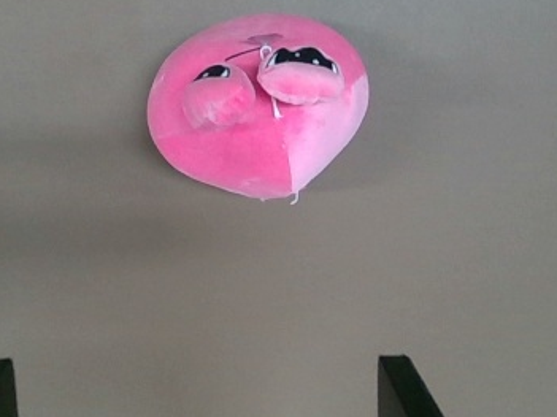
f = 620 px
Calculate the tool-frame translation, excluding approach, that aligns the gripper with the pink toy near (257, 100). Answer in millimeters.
Right: 27 mm, then up: 58 mm.
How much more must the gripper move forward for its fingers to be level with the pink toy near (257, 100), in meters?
0.284 m.
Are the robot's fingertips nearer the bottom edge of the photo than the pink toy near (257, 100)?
Yes.
